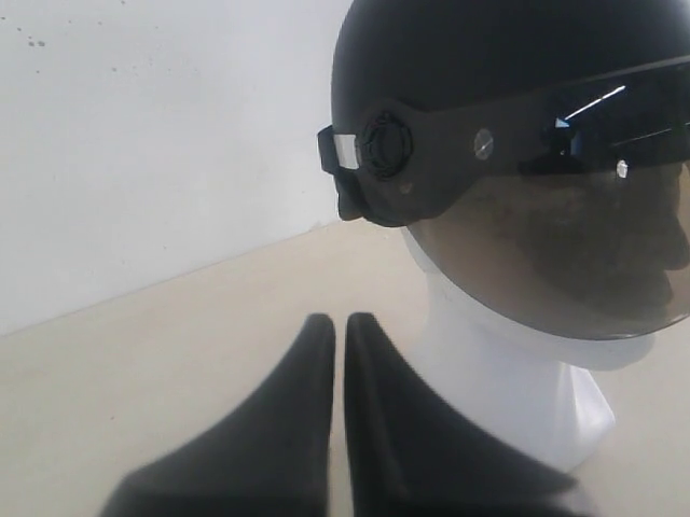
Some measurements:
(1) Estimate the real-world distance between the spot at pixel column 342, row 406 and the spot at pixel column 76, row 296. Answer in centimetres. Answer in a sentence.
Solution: The distance separating the spot at pixel column 342, row 406 and the spot at pixel column 76, row 296 is roughly 66.1 cm.
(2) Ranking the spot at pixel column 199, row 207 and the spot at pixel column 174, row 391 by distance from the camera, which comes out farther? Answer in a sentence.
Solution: Checking the spot at pixel column 199, row 207 against the spot at pixel column 174, row 391, the farther from the camera turns out to be the spot at pixel column 199, row 207.
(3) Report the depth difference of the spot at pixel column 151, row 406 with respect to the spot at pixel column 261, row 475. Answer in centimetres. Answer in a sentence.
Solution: Taking the spot at pixel column 261, row 475 as the reference, the spot at pixel column 151, row 406 is farther away by 47.0 cm.
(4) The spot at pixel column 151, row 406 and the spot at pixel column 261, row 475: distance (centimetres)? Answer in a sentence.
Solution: A string stretched from the spot at pixel column 151, row 406 to the spot at pixel column 261, row 475 would measure 52.3 cm.
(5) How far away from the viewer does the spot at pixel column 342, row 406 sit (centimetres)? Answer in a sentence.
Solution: The camera is separated from the spot at pixel column 342, row 406 by 11.2 cm.
